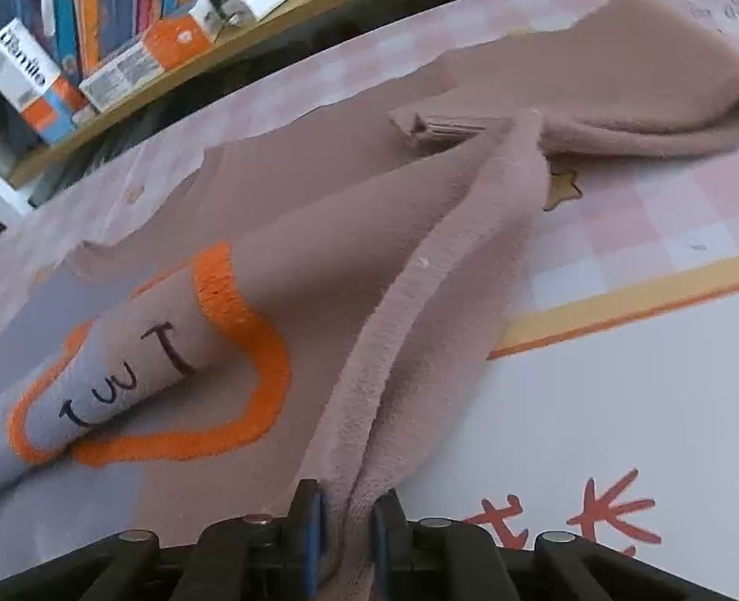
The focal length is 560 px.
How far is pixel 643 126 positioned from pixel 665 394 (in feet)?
0.388

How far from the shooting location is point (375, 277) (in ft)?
0.601

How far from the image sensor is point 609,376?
0.538ft

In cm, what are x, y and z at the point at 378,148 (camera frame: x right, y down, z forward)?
(0.5, -7.9, 28.6)

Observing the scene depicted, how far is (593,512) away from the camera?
141 millimetres

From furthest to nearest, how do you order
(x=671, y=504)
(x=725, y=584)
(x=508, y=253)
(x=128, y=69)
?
(x=128, y=69)
(x=508, y=253)
(x=671, y=504)
(x=725, y=584)

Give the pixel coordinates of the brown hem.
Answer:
[437, 328]

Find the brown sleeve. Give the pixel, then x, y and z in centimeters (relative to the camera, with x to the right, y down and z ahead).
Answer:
(648, 86), at (12.7, -10.0, 22.3)

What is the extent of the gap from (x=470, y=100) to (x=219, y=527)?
241mm

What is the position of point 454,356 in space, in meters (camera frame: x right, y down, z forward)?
(0.024, 0.015, 0.155)

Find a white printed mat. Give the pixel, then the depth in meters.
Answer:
(701, 434), 0.139 meters

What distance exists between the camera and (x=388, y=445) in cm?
13.7

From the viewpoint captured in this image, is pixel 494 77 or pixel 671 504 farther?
pixel 494 77

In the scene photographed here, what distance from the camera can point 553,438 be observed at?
16.0 cm

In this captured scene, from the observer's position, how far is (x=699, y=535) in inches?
4.82

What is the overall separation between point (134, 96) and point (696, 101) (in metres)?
0.475

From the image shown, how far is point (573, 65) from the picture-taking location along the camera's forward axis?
0.258 metres

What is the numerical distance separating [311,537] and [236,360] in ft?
0.435

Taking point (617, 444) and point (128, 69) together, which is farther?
point (128, 69)

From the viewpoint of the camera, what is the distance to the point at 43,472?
0.243 m
